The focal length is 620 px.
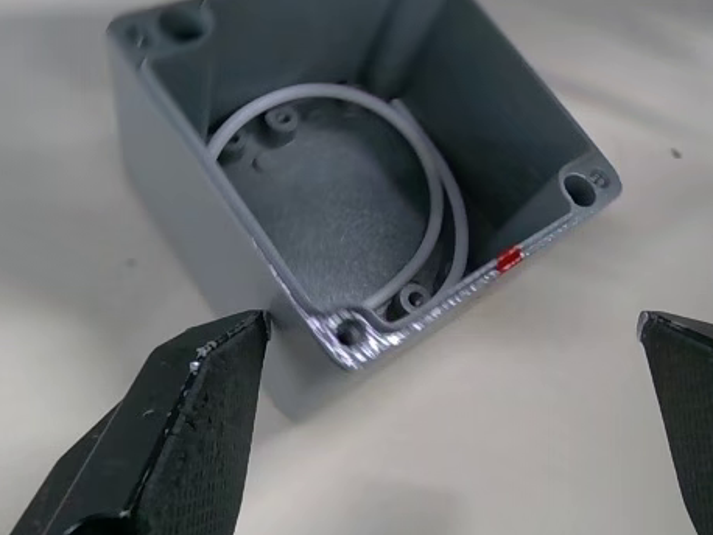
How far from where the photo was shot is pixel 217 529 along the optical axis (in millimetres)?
76

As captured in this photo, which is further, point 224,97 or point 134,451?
point 224,97

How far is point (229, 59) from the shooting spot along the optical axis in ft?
0.41

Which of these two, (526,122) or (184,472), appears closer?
(184,472)

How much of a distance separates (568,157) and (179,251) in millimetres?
85

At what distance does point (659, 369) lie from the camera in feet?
0.31

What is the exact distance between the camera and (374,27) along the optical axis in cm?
14.5

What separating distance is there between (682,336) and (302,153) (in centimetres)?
9.6

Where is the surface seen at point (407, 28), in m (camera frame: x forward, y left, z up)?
(0.145, -0.012, 0.056)

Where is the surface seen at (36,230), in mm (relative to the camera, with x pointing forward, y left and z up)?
(126, 64, 7)

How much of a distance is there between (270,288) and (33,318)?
0.05 metres

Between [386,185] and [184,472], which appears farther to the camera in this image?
[386,185]

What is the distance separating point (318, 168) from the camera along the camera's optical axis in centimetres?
15.0

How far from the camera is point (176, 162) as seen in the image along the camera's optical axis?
107 millimetres

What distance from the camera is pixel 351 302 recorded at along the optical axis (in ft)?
0.45

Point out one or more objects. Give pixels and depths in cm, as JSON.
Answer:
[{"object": "box", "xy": [349, 173], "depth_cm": 15.2}]

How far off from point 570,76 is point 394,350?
0.14 metres

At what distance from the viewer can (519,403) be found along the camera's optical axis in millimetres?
141
